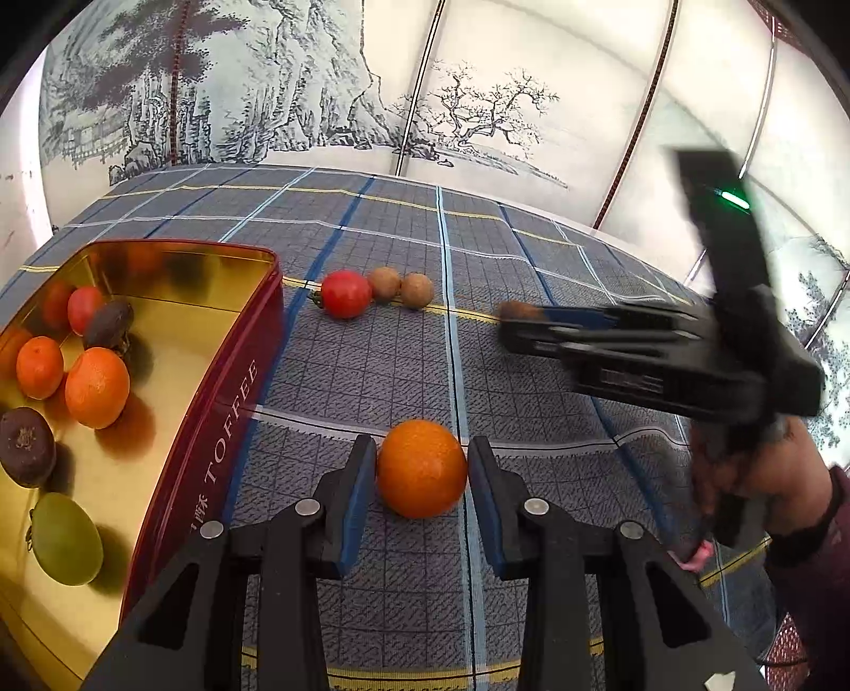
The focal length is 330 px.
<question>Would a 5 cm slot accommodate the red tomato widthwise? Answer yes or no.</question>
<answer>yes</answer>
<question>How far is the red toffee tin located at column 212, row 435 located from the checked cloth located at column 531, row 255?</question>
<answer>35.9 cm</answer>
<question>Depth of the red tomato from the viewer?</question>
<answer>18.9 cm</answer>
